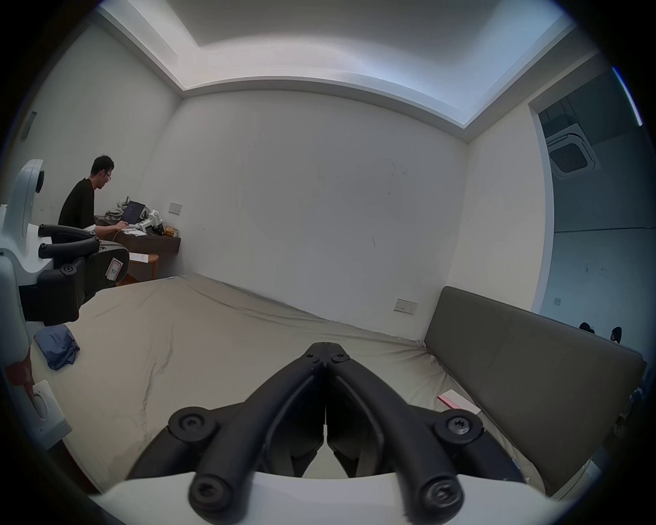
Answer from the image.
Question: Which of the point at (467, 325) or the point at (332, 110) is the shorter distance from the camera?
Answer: The point at (467, 325).

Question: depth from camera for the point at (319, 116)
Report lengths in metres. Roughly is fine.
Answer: 1.3 metres.

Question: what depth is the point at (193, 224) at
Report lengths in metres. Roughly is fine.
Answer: 1.4 metres.

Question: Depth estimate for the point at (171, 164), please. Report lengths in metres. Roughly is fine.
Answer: 1.4 metres.

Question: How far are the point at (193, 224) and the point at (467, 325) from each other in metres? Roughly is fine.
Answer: 2.2 metres.

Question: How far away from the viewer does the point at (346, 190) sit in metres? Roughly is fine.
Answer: 1.4 metres.

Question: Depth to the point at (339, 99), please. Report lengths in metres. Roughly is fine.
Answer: 1.3 metres.

